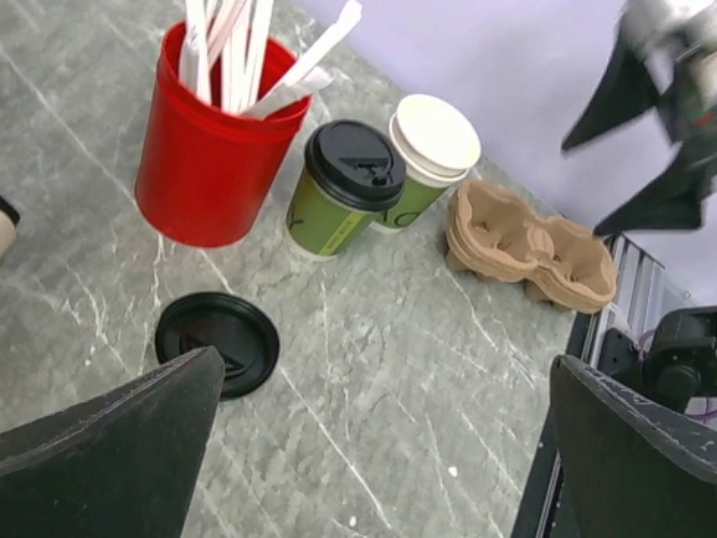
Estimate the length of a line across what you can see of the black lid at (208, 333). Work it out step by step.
True size ≈ 9.2 cm
Edges: (165, 308), (271, 372)
Size in the image = sqrt((271 - 165)^2 + (372 - 308)^2) = 124 px
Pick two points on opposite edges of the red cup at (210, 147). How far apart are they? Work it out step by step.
True size ≈ 9.9 cm
Edges: (150, 117), (274, 179)
Size in the image = sqrt((274 - 150)^2 + (179 - 117)^2) = 139 px
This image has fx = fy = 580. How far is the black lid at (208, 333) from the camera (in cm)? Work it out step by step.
Depth = focal length * true size / size in the image = 580 * 9.2 / 124 = 43.0 cm
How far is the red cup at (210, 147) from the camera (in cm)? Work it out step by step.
Depth = focal length * true size / size in the image = 580 * 9.9 / 139 = 41.3 cm
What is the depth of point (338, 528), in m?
0.43
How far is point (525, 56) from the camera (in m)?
0.73
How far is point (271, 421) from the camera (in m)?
0.45
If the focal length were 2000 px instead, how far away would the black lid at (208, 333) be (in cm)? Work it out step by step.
Depth = focal length * true size / size in the image = 2000 * 9.2 / 124 = 148.4 cm
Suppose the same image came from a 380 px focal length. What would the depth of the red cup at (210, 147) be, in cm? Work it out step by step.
Depth = focal length * true size / size in the image = 380 * 9.9 / 139 = 27.1 cm
